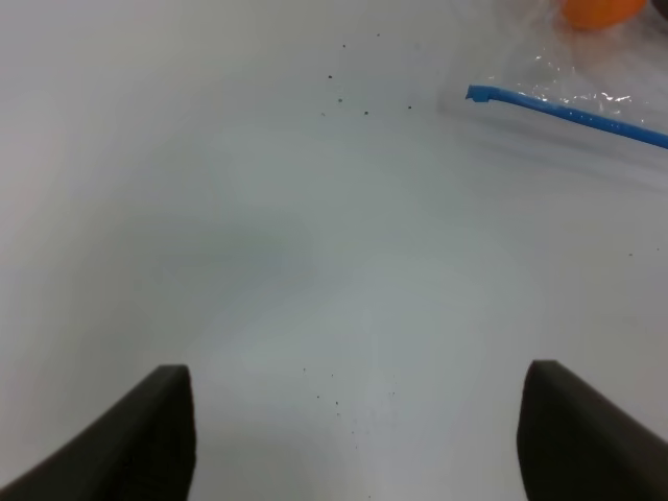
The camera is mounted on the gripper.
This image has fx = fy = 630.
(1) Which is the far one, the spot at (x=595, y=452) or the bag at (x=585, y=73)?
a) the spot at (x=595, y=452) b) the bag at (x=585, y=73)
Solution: b) the bag at (x=585, y=73)
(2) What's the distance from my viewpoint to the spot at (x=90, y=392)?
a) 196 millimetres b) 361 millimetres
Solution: b) 361 millimetres
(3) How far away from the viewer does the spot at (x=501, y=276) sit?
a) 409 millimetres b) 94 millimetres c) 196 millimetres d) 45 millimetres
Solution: a) 409 millimetres
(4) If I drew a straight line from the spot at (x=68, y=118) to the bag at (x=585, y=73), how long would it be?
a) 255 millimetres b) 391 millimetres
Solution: b) 391 millimetres
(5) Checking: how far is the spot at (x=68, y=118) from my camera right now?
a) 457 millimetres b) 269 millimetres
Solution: a) 457 millimetres
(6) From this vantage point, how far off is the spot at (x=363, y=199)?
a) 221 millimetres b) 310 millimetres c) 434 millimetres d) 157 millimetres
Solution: c) 434 millimetres
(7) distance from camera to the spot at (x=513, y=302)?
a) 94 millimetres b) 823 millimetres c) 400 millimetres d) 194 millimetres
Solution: c) 400 millimetres
